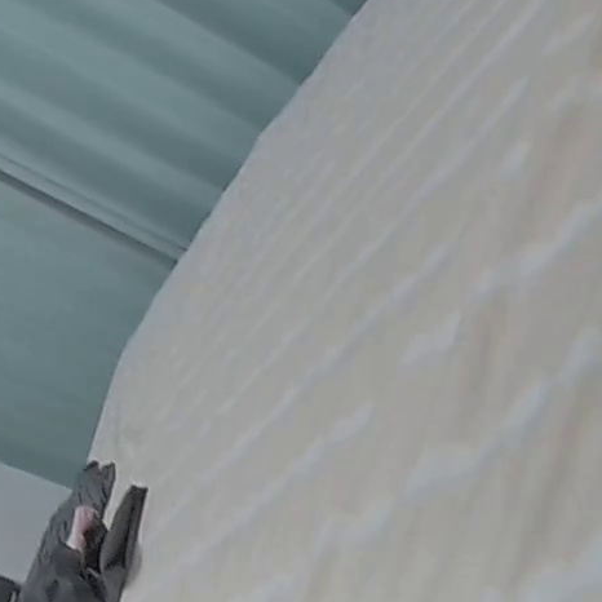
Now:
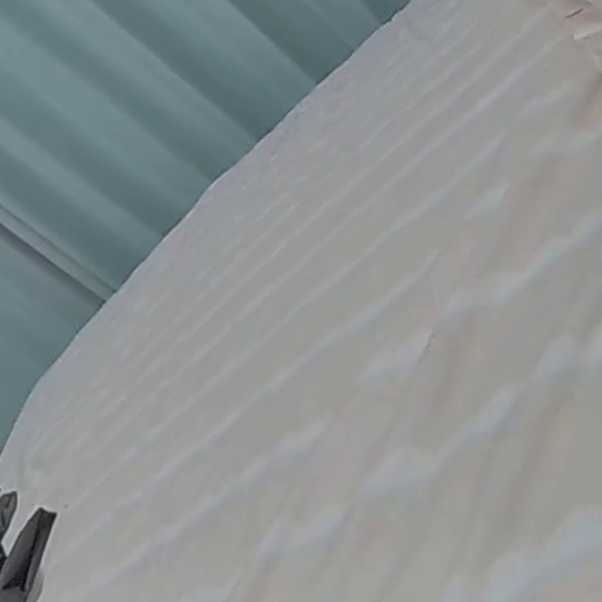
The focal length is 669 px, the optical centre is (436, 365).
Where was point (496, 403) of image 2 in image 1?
[527, 397]
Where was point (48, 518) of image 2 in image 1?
[141, 494]
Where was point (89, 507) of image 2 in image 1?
[175, 483]
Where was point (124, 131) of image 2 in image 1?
[169, 92]
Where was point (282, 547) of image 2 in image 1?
[339, 539]
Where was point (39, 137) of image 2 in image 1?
[87, 112]
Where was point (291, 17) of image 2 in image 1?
out of view
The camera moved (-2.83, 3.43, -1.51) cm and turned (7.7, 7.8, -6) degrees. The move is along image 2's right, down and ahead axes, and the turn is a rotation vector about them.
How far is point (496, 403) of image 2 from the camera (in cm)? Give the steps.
Same point in image 1: (527, 397)
Lens distortion: small
With the camera's turn undone = (527, 397) rotated by (-7.7, -7.8, 6) degrees = (428, 492)
Parallax in y = 492 − 403 = 89 px
Pixels from centre = 492 − 365 = 127 px
Depth = (focal length × move down − pixels from centre × move ahead) ÷ parallax = (669 × 3.43 − 127 × (-1.51)) ÷ 89 = (2294.67 − (-191.77)) ÷ 89 = 2486.44 ÷ 89 = 27.9 cm
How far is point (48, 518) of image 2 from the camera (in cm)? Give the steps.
Same point in image 1: (141, 494)
Lens distortion: too large to triangulate
Depth ≈ 69.1 cm
